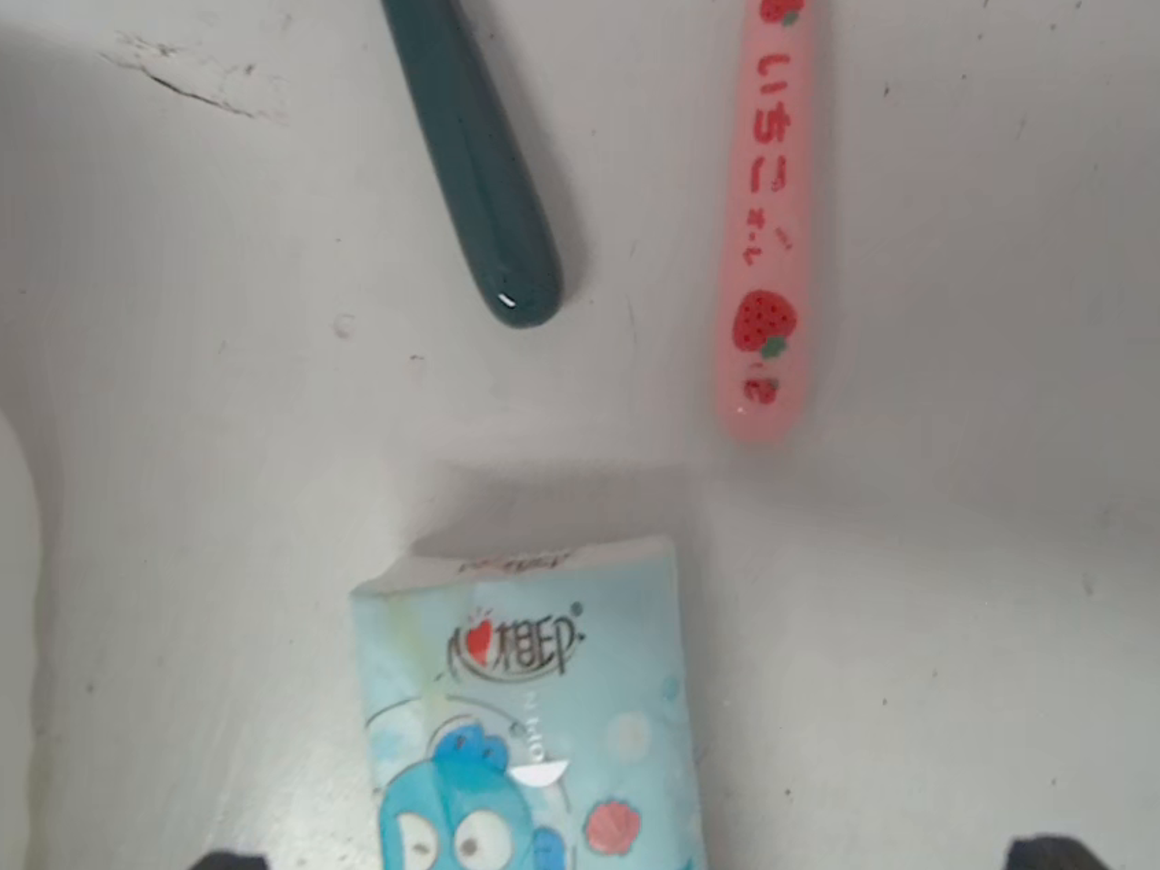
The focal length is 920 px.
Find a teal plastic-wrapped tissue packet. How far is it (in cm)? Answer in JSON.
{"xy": [533, 817], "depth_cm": 14.5}
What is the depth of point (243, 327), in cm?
17.7
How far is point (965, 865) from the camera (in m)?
0.156
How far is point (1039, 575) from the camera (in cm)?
15.7
